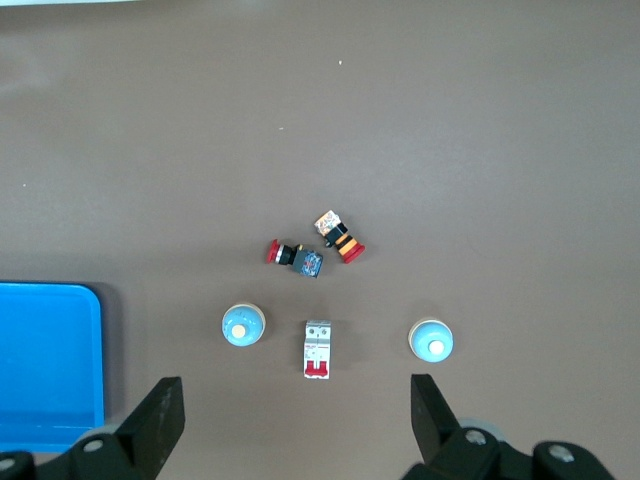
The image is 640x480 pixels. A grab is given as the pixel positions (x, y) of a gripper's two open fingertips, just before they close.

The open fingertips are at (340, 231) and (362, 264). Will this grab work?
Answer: No

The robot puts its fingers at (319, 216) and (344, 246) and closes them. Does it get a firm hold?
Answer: No

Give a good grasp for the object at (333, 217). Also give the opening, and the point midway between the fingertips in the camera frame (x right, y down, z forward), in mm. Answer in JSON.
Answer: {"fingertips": [[320, 212], [361, 256]], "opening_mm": 89, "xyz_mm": [28, -10, 574]}

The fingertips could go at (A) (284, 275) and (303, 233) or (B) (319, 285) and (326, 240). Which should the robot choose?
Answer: A

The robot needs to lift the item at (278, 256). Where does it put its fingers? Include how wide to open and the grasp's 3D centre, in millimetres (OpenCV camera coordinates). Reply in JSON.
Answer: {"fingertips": [[291, 274], [303, 238]], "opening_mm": 57, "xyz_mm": [-38, 22, 578]}

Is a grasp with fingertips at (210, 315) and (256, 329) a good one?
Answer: No

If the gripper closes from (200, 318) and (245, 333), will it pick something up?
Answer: No

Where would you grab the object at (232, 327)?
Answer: [[223, 306], [266, 339]]

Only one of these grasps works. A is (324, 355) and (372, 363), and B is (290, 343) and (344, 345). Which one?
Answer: B

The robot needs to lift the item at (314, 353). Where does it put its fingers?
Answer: [[298, 348], [336, 349]]

